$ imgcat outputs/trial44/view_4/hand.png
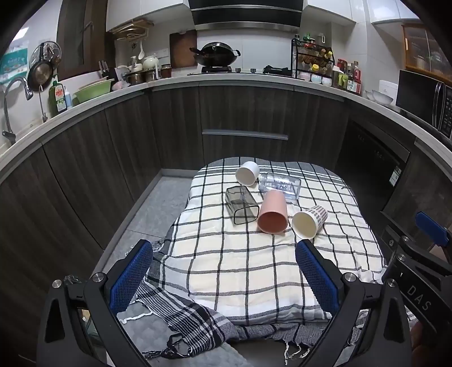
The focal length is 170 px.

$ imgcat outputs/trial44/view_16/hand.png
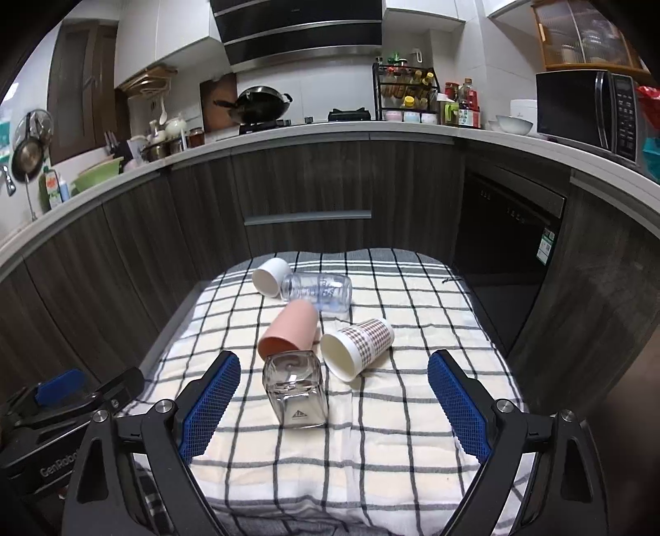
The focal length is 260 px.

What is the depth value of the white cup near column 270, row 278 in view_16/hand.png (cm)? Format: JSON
{"value_cm": 49.4}
